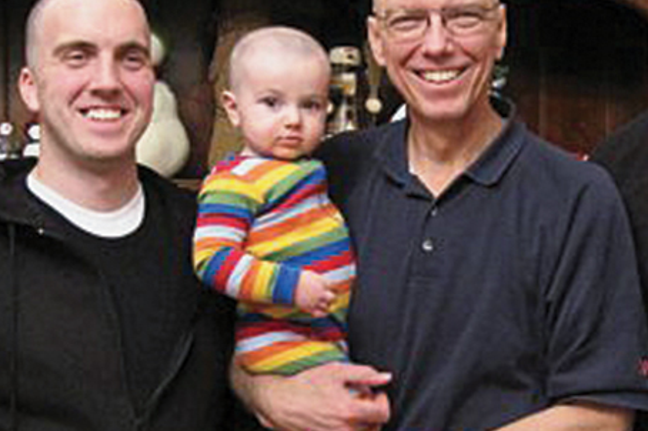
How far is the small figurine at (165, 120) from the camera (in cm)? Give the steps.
Endpoints: (162, 38), (144, 167)
Actual size ≈ 24.3 cm
Size in the image = sqrt((162 - 144)^2 + (167 - 38)^2) = 130 px
Focal length ≈ 1300 px
Distance from the camera = focal length * actual size / size in the image = 1300 * 24.3 / 130 = 243.0 cm
